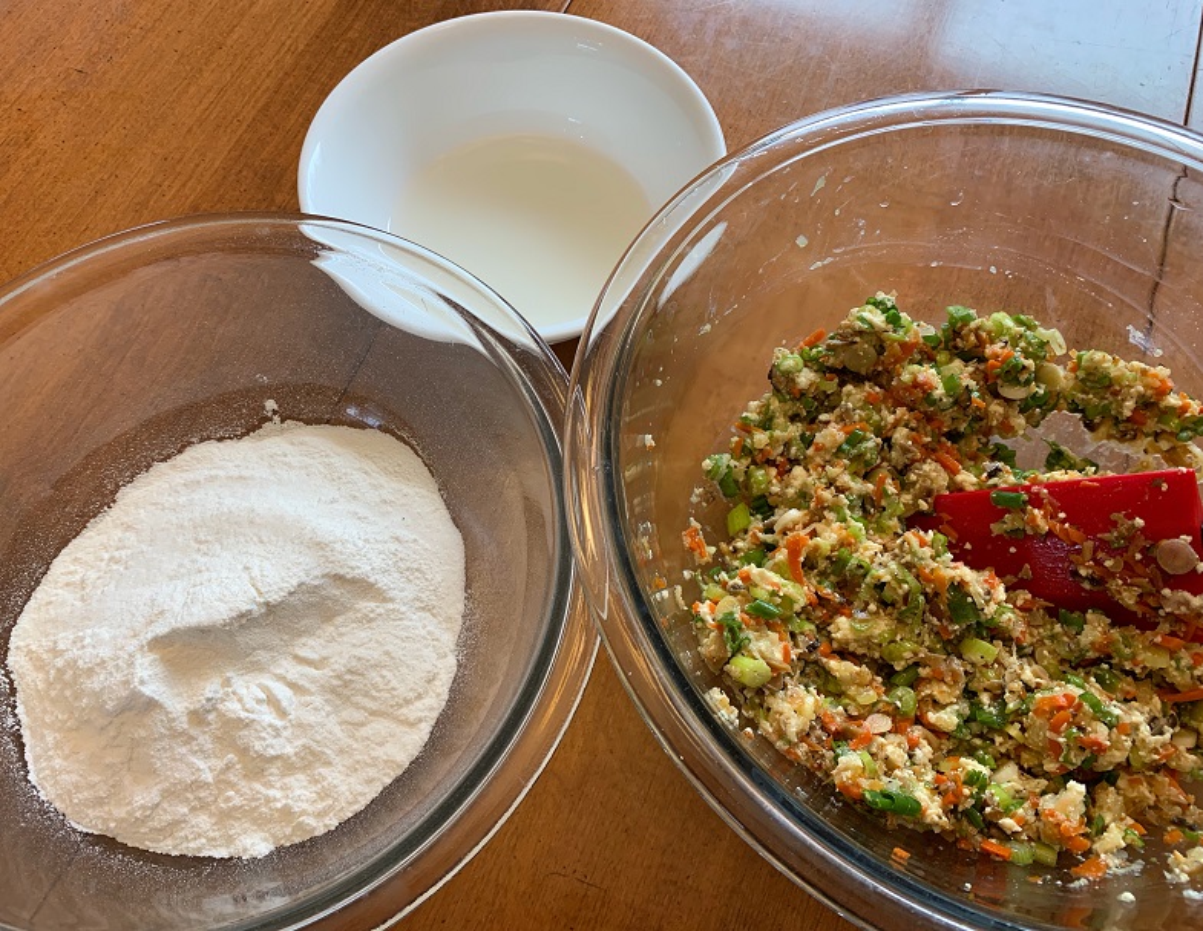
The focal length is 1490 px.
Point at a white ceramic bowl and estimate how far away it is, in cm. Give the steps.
Location: (512, 152)
Opposite edges: (304, 149), (724, 152)
Apparent span = sqrt((724 - 304)^2 + (152 - 149)^2) = 420 px
Actual span ≈ 16.0 cm
Depth = focal length * actual span / apparent span = 1490 * 16.0 / 420 = 56.8 cm
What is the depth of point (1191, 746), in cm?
46.9
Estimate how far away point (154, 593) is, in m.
0.479
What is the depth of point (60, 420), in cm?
51.7
